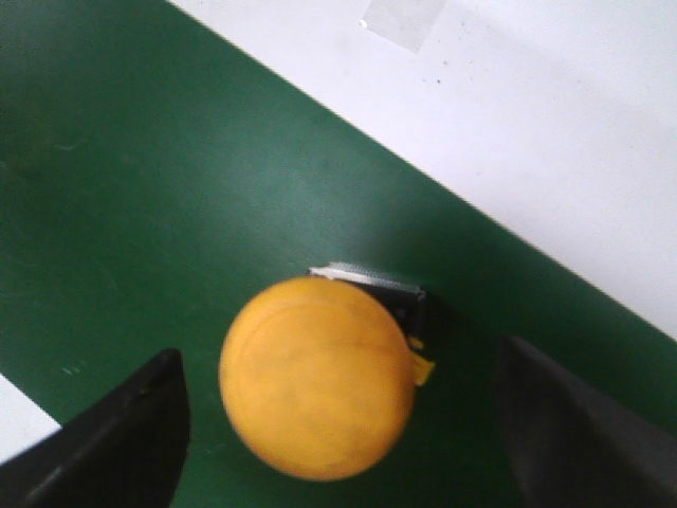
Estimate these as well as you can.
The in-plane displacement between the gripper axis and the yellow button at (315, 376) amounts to 0.7 centimetres left and 1.1 centimetres up.
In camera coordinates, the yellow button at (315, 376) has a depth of 10.1 centimetres.
